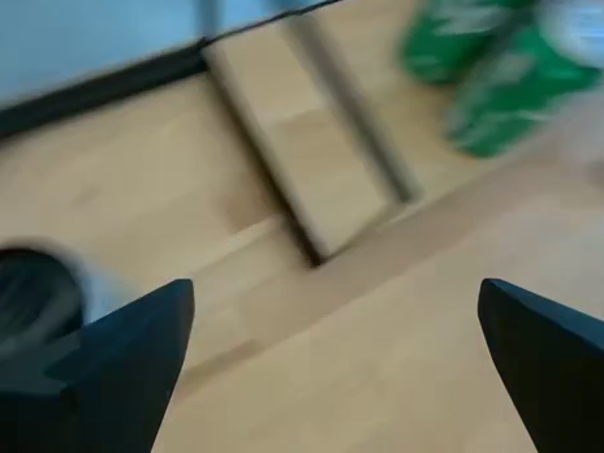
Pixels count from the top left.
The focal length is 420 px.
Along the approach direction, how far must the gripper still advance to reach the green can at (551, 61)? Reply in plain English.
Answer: Approx. 17.0 centimetres.
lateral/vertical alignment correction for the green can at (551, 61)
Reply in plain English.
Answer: Move 14.3 centimetres right and 6.1 centimetres up.
